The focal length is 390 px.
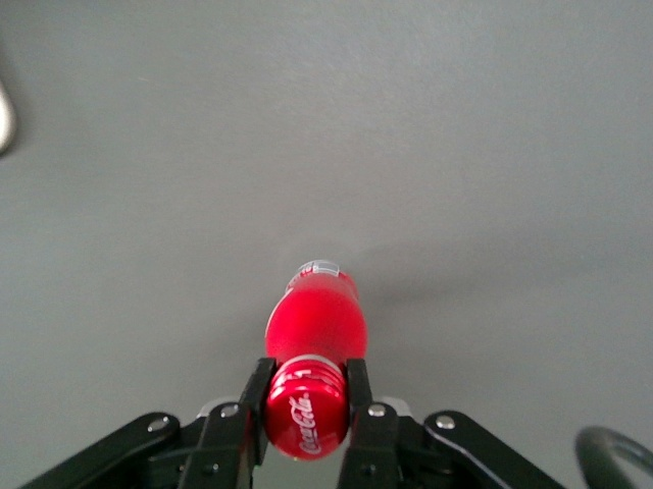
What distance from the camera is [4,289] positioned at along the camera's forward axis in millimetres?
345

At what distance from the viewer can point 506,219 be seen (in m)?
0.328

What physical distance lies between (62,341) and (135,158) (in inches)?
7.10

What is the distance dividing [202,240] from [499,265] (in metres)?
0.254

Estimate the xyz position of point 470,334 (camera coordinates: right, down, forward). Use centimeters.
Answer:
(12.3, 7.9, 34.4)

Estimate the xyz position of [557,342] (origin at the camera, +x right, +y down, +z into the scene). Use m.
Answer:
(0.200, 0.087, 0.344)

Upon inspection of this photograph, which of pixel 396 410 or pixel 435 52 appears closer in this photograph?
pixel 396 410

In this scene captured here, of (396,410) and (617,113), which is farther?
(617,113)

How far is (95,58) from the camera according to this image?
31.3cm

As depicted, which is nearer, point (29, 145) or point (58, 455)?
point (29, 145)

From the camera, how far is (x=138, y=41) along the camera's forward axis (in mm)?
311

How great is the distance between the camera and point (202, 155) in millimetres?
324

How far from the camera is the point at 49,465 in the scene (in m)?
0.371

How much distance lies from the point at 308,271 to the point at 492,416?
24.0cm

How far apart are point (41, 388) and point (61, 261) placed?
0.408 feet

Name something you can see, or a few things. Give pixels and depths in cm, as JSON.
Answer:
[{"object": "bottle", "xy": [313, 336], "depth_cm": 16.0}]

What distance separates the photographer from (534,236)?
0.330m

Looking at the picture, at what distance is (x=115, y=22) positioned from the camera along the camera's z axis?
0.309 metres
